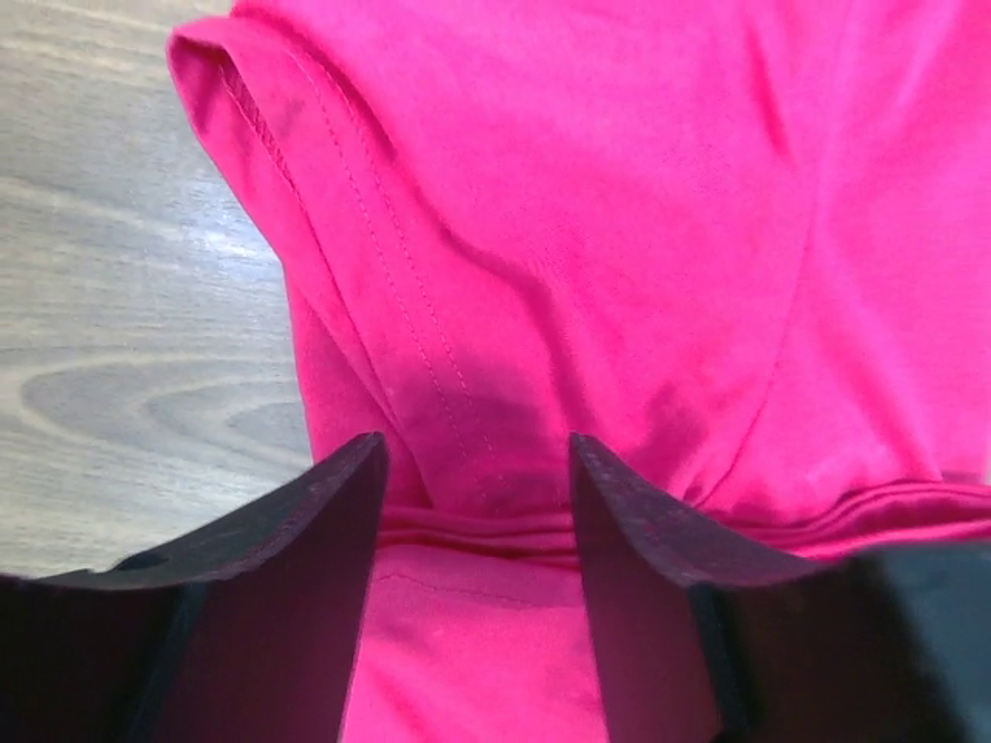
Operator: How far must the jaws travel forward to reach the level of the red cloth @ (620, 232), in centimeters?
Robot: about 5.1 centimeters
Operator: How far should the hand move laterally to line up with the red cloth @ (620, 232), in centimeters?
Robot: right by 3.8 centimeters
